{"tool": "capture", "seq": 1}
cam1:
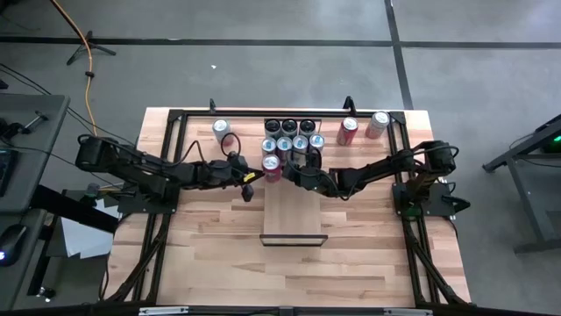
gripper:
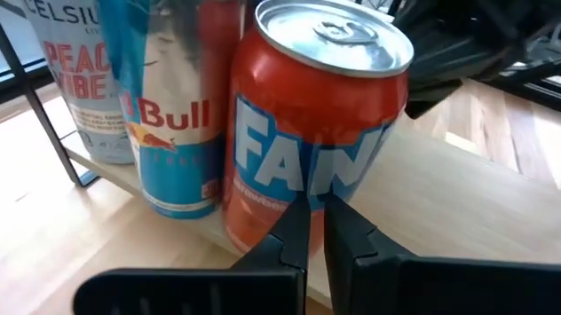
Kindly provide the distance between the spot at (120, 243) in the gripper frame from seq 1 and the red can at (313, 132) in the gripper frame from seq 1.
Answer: Around 7.1 inches
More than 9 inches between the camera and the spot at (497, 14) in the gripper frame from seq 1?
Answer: No
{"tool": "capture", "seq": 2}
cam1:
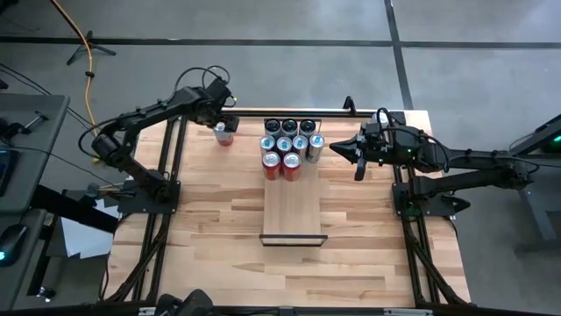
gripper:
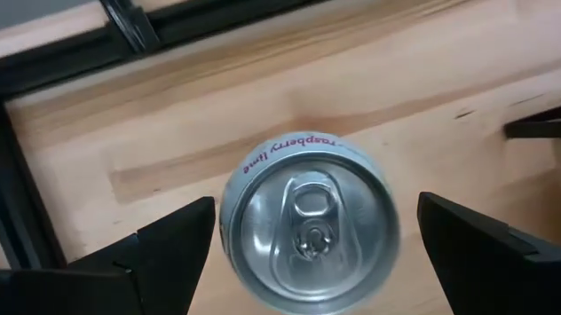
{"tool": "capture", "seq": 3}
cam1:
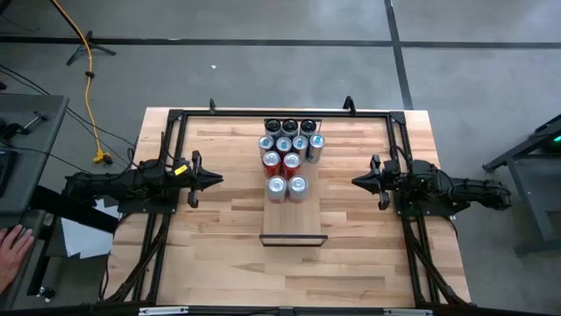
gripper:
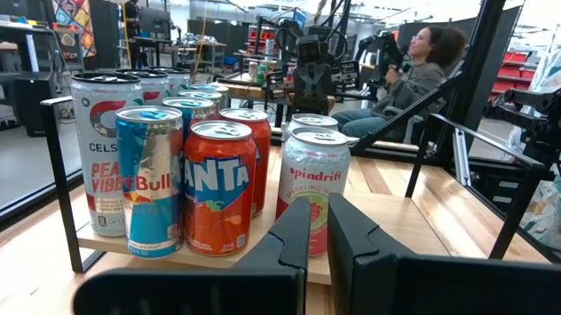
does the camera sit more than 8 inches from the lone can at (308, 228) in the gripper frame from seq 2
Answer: No
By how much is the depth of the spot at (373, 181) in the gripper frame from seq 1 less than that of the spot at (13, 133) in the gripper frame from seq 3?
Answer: 110.6 inches
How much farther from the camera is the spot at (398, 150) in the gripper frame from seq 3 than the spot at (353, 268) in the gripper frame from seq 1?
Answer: 28.8 inches
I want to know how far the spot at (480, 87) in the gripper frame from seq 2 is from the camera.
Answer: Around 8.4 inches
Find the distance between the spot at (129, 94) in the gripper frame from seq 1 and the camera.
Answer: Around 4.7 inches
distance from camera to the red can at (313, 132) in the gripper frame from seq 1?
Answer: Around 3.6 inches
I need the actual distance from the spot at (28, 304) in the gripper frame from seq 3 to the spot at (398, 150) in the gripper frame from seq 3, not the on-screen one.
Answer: Around 31.0 inches
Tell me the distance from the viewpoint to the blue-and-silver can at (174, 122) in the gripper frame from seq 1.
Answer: Around 4.9 inches
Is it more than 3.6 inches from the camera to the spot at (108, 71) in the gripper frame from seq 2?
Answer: Yes
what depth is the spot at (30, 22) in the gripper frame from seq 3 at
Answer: Around 143.4 inches
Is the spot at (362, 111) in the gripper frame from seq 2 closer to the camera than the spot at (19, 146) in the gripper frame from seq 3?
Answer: Yes
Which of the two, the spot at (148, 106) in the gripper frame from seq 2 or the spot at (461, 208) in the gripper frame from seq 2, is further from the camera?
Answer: The spot at (148, 106) in the gripper frame from seq 2
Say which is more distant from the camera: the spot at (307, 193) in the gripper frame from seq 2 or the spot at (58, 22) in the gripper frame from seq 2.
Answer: The spot at (58, 22) in the gripper frame from seq 2
